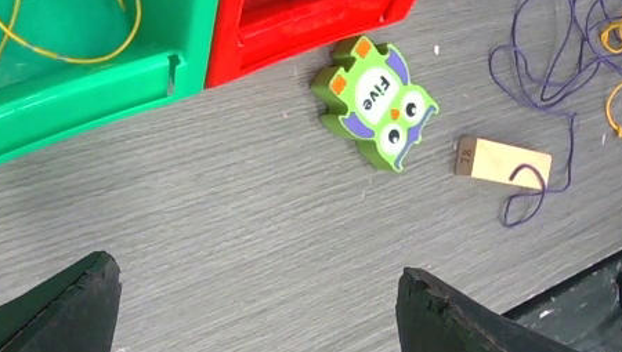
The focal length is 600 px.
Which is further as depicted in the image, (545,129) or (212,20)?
(545,129)

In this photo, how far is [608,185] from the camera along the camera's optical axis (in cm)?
48.5

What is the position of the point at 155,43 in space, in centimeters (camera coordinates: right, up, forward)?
(-6.5, 5.5, 24.6)

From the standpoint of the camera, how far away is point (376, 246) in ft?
1.184

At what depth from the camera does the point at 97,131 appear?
10.43 inches

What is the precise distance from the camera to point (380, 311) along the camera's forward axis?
1.205ft

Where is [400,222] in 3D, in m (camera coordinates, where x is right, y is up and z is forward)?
(0.054, -0.029, 0.370)

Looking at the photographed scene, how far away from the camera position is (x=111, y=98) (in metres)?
0.228

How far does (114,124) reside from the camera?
0.882 ft

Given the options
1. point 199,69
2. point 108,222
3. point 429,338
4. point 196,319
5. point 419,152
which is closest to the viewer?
point 429,338

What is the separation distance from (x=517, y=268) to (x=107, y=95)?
322mm

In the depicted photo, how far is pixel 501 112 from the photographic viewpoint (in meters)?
0.410

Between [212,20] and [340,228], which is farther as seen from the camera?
[340,228]

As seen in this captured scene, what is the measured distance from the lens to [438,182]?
38.4 centimetres

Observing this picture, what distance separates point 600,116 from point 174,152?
0.341 meters

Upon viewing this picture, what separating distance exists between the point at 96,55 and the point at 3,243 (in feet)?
0.299

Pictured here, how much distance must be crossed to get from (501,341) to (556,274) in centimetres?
40.3

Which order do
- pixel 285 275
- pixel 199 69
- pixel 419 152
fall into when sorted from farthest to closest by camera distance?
pixel 419 152 → pixel 285 275 → pixel 199 69

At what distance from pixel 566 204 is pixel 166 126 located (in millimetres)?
316

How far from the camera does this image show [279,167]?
0.320m

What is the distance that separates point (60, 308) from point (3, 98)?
0.445ft

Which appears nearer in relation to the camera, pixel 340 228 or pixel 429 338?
pixel 429 338

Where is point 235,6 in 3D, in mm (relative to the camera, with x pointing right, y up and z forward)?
(-29, 64, 226)
